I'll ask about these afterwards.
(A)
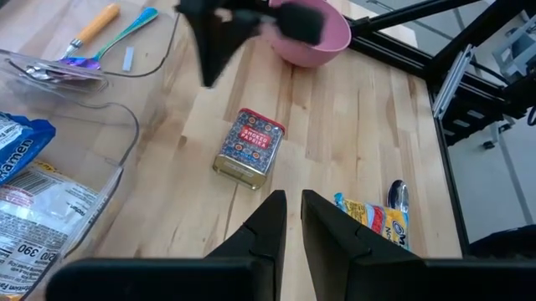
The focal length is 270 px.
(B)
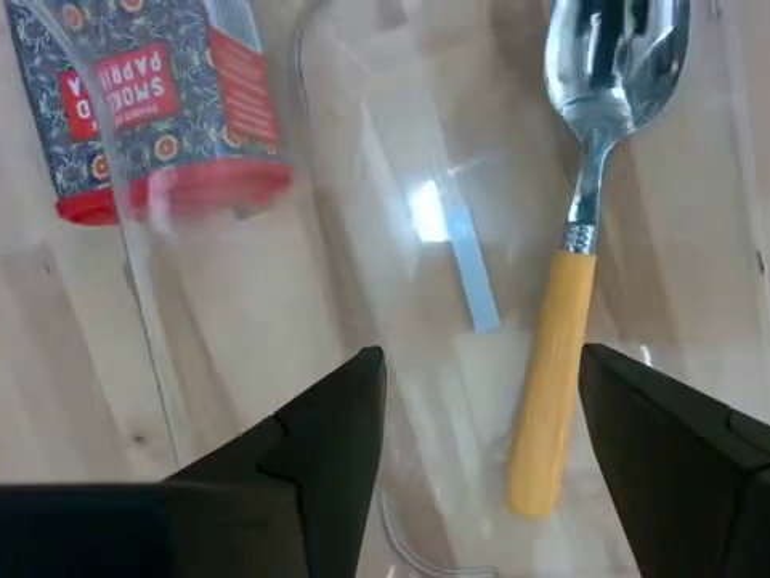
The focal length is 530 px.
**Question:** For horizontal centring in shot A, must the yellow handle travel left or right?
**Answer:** Right

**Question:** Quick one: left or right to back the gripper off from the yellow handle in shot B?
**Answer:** Left

